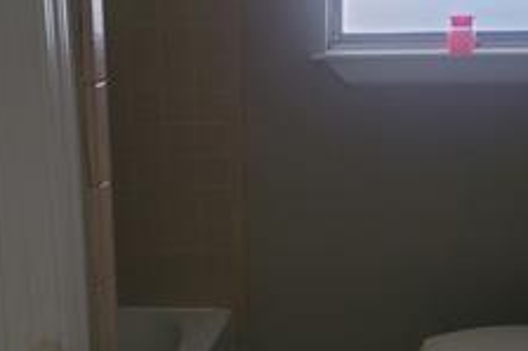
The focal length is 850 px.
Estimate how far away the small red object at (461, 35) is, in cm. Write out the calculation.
Opposite edges: (460, 14), (460, 56)
Physical span ≈ 12.9 cm
Span in the image = 56 − 14 = 42 px
Depth = focal length × physical span / span in the image = 850 × 12.9 / 42 = 261.1 cm
